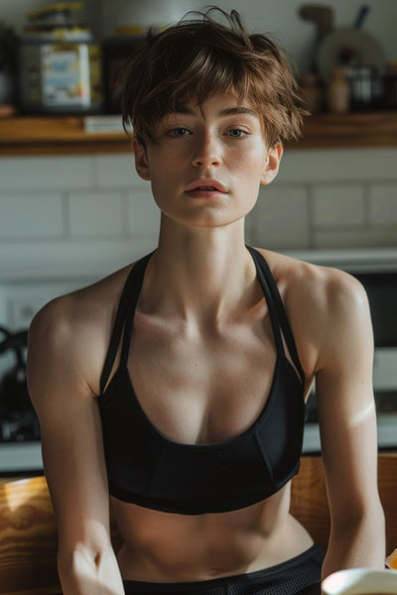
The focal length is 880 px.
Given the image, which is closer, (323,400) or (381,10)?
(323,400)

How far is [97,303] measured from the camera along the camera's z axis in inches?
39.7

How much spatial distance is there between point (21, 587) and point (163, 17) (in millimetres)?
1456

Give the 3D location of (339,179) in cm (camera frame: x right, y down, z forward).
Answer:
(39, -32, 242)

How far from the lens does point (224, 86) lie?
35.5 inches

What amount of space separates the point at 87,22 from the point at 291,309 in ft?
5.02

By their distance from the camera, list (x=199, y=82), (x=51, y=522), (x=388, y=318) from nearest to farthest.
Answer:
(x=199, y=82) < (x=51, y=522) < (x=388, y=318)

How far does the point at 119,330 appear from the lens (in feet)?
3.28

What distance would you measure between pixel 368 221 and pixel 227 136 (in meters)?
1.60

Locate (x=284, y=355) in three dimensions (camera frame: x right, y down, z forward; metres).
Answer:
(0.10, 0.07, 1.00)

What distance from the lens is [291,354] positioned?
1.01 metres

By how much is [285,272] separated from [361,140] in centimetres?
132

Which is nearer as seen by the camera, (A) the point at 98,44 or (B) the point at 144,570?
(B) the point at 144,570

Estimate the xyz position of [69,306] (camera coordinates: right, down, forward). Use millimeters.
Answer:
(-147, 11, 1009)

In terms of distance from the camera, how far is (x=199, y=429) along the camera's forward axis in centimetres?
98

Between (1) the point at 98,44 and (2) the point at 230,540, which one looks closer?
(2) the point at 230,540

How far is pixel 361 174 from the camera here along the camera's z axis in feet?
7.97

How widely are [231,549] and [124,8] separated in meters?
1.50

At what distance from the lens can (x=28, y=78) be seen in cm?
215

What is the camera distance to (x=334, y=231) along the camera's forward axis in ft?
8.02

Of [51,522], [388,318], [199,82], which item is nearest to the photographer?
[199,82]

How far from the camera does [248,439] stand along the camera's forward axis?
3.16 feet

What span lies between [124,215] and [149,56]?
146 cm
